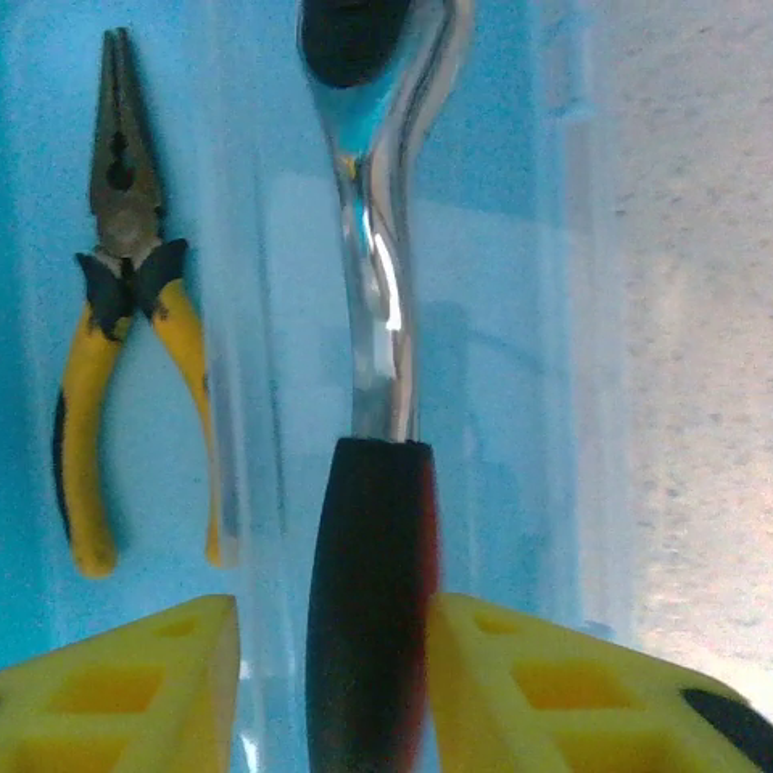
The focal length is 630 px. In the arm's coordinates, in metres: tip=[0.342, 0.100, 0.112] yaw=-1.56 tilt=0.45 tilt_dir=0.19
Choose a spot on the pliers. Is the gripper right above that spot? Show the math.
Pliers: pixel (132, 269)
Spot straight below the gripper: (332, 627)
Offset right in the picture ≈ -0.065 m
Offset up in the picture ≈ 0.071 m
Picture right, in the arm's axes = (cos(yaw), sin(yaw)) = (cos(-1.56), sin(-1.56)) = (0.011, -1.000)
Picture up, in the arm's axes = (-sin(yaw), cos(yaw)) = (1.000, 0.011)
Move = offset right × picture right + offset up × picture up = -0.065 × (0.011, -1.000) + 0.071 × (1.000, 0.011) = (0.070, 0.066) m
Target = tip + move = (0.342, 0.100) + (0.070, 0.066) = (0.412, 0.166) m
Length of the move = √(0.070² + 0.066²) = 0.096 m
Lined up (within 0.02 m)? 0.096 ≥ 0.02, so no
